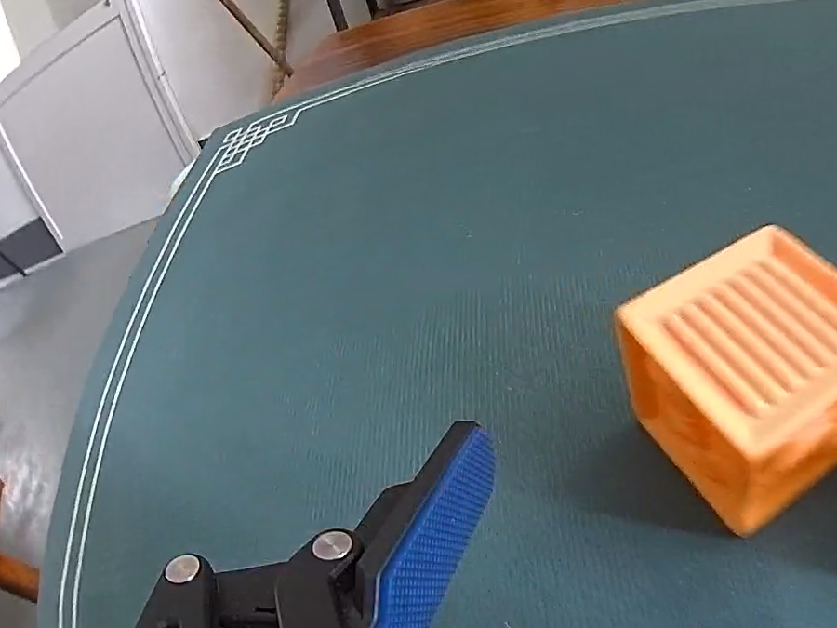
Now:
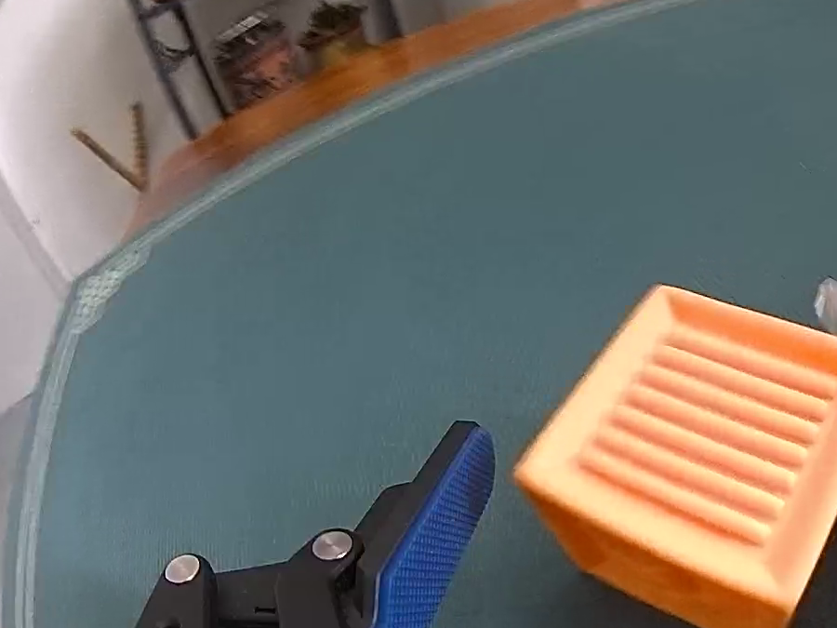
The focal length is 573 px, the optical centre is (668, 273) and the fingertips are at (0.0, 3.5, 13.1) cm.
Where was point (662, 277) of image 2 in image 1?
[763, 225]
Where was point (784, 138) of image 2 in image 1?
out of view
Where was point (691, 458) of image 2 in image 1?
[743, 350]
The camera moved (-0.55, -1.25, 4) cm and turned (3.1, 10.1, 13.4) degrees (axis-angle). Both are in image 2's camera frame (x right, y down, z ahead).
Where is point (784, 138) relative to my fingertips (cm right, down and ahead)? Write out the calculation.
In image 1: out of view, so can't triangulate
Depth by eye ≈ 25.6 cm
Right of the camera ≈ 5.4 cm
Down from the camera ≈ -6.3 cm
Offset = (right, down, depth) − fingertips = (5.4, -6.3, 25.6) − (0.0, 3.5, 13.1) = (5.4, -9.8, 12.5) cm
Would closing now pinch that exact spot? no
